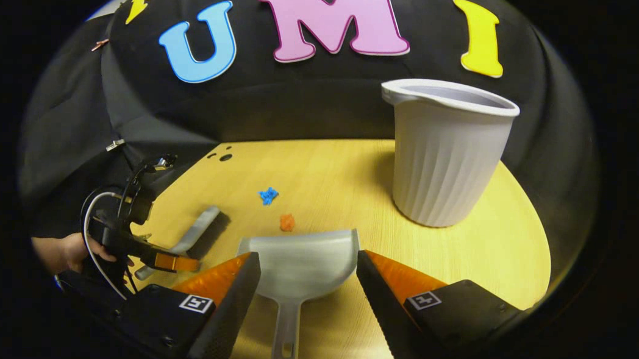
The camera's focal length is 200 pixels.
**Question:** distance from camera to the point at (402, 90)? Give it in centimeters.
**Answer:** 20.5 centimeters

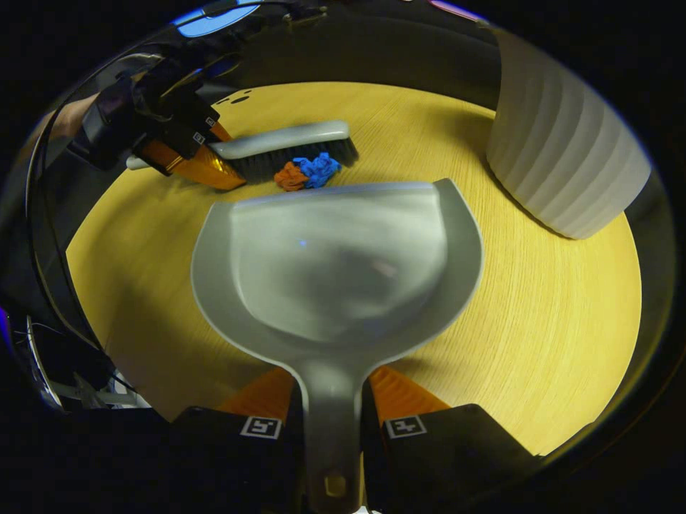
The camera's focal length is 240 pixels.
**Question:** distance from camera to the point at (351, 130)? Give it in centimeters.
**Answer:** 25.8 centimeters

